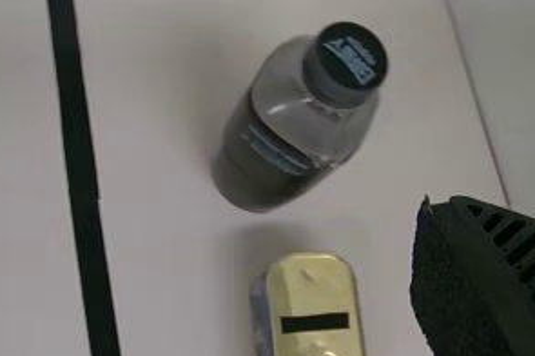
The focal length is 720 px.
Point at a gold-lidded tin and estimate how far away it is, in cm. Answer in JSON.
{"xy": [305, 311], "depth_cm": 42.1}
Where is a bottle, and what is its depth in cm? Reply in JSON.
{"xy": [301, 118], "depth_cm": 36.4}
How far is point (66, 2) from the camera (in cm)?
49.9
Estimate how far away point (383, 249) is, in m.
0.496
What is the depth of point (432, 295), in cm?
10.7
